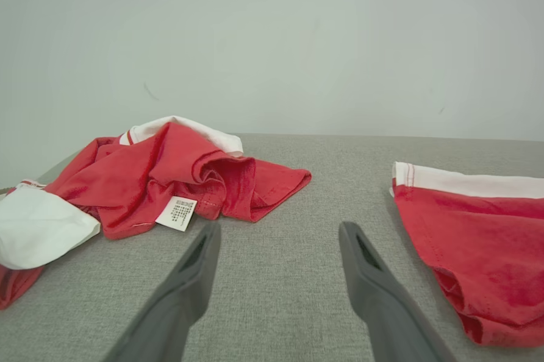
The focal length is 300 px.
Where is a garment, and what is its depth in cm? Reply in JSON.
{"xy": [120, 180], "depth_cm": 22.9}
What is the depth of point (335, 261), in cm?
20.1
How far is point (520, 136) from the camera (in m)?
0.574
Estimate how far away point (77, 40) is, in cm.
50.2
